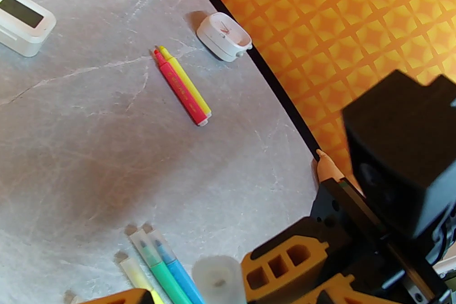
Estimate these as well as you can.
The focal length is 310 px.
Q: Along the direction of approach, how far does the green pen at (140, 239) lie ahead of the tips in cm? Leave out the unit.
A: 14
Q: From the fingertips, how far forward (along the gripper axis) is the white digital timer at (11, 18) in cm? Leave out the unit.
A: 20
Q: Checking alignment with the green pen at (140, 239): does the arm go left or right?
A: left
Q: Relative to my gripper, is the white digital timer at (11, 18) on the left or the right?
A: left
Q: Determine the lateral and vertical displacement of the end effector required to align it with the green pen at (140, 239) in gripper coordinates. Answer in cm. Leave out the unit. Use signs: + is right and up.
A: -7, -11
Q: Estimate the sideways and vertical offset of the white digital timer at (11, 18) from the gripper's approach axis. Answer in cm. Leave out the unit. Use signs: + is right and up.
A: -20, 10
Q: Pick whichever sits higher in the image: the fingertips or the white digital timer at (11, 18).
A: the white digital timer at (11, 18)
